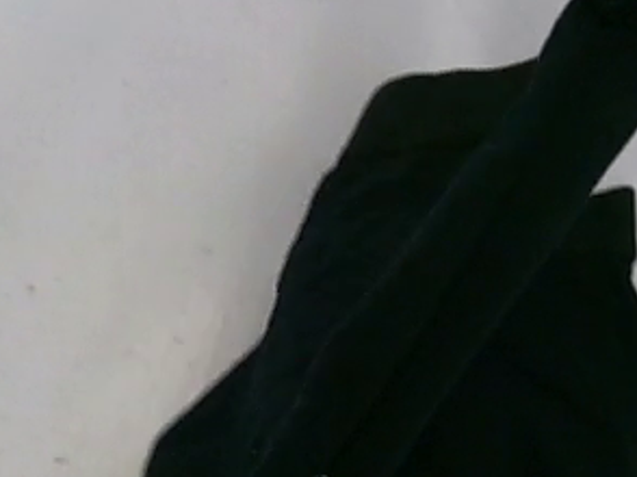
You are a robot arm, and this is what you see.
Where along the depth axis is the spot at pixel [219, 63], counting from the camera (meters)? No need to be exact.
Roughly 0.42 meters from the viewpoint.
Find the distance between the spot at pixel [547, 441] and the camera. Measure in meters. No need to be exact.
0.34 meters or so.
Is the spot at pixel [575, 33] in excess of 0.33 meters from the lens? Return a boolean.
false
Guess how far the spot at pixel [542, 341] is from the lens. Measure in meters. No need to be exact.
About 0.37 meters.
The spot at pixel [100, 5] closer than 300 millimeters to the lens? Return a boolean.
false
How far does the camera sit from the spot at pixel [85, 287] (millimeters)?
The camera is 350 millimeters from the spot at pixel [85, 287].
